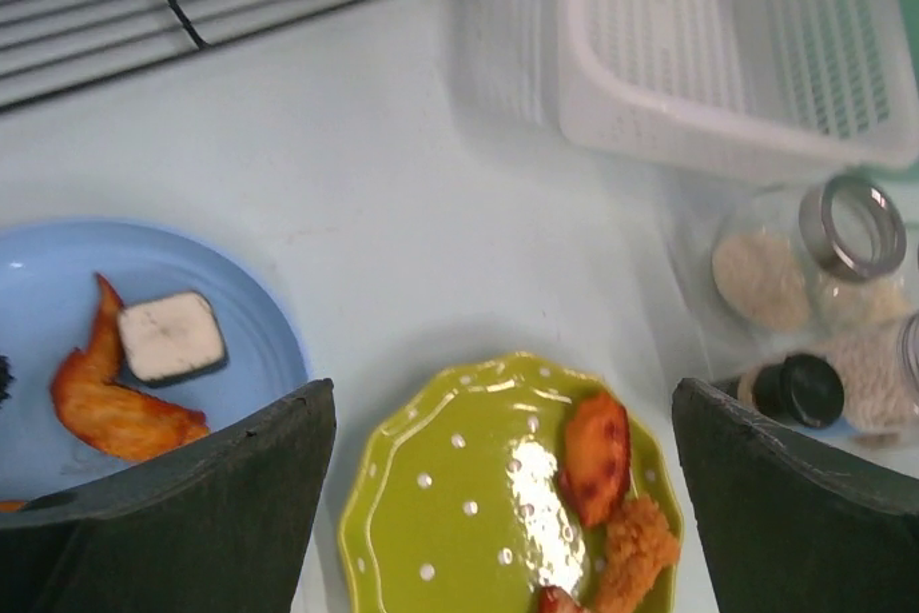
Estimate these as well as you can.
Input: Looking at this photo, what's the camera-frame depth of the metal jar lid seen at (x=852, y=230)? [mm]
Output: 347 millimetres
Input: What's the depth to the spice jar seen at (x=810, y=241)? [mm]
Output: 341 millimetres
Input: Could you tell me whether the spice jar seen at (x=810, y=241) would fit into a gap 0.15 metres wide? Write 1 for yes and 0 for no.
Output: 1
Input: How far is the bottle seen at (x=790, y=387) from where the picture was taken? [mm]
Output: 293 millimetres
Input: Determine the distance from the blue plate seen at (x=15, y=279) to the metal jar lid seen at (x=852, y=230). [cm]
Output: 45.8 centimetres
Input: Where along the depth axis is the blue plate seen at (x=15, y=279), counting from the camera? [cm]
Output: 27.9 centimetres
